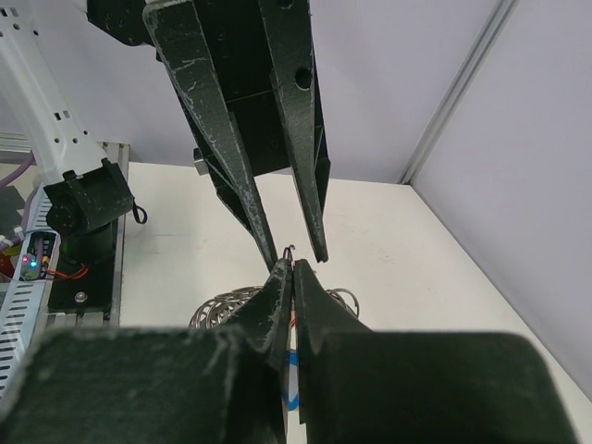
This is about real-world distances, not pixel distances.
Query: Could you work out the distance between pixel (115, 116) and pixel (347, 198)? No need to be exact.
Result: 514 mm
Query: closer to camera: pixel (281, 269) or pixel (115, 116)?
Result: Pixel (281, 269)
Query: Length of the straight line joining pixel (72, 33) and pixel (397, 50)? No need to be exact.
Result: 617 mm
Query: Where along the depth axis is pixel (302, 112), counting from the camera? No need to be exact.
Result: 159 mm
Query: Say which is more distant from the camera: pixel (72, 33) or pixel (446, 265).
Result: Pixel (446, 265)
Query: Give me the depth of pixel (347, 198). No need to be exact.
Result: 836 mm
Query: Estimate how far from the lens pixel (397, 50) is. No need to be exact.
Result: 770 mm
